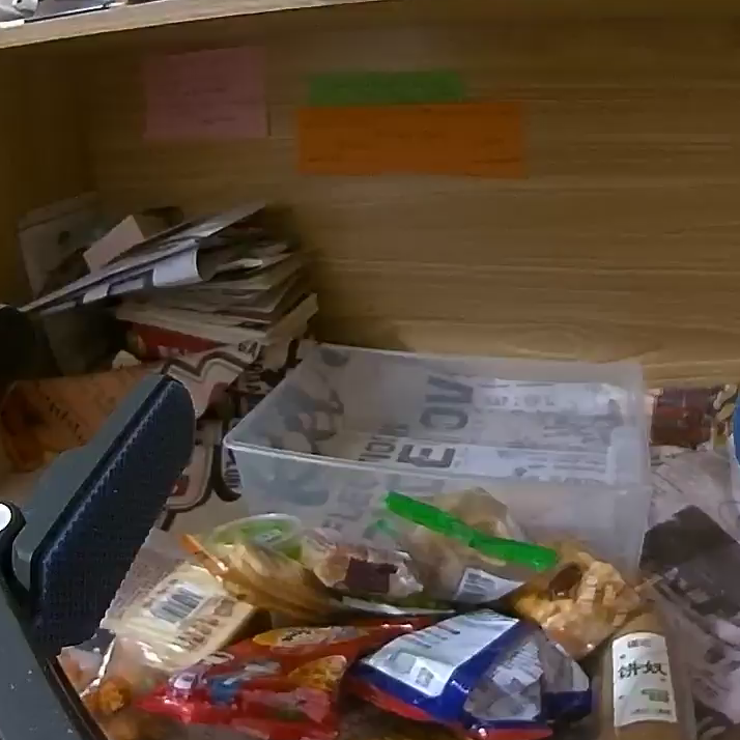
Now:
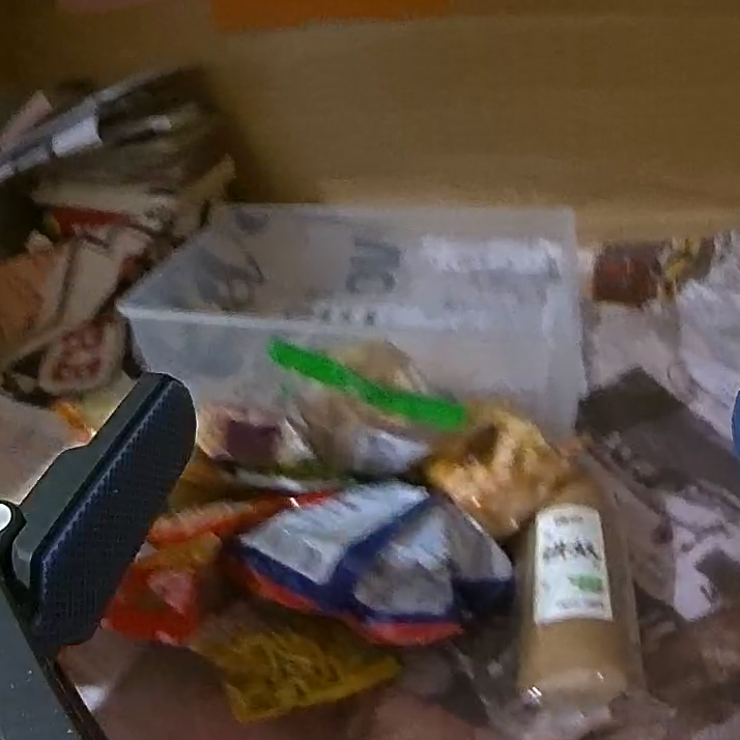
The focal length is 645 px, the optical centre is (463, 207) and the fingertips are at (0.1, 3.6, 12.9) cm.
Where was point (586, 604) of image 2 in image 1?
[656, 711]
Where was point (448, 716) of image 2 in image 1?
out of view
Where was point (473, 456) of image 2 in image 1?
[559, 591]
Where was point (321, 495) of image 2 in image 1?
[424, 622]
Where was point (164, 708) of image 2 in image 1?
out of view
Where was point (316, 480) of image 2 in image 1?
[415, 607]
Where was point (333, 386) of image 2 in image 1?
[439, 531]
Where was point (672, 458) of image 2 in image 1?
[722, 587]
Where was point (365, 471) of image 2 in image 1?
[460, 601]
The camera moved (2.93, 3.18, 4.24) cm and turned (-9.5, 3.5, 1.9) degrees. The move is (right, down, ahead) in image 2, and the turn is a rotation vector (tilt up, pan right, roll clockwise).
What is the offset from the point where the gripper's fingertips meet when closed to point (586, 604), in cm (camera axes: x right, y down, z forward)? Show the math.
Match in image 1: (656, 711)
Lens distortion: too large to triangulate
Estimated depth ≈ 17.9 cm
Right of the camera ≈ 4.0 cm
Down from the camera ≈ 12.9 cm
Offset = (right, down, depth) - fingertips = (4.0, 12.9, 17.9) - (0.1, 3.6, 12.9) = (3.9, 9.3, 5.0) cm
If I closed now, would that point be between the fingertips? no
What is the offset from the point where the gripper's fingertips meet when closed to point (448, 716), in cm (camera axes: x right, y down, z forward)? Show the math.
Match in image 1: out of view, so can't triangulate
Estimated depth ≈ 17.2 cm
Right of the camera ≈ -0.5 cm
Down from the camera ≈ 17.7 cm
Offset = (right, down, depth) - fingertips = (-0.5, 17.7, 17.2) - (0.1, 3.6, 12.9) = (-0.6, 14.1, 4.3) cm
If I closed now, would that point be between the fingertips? no
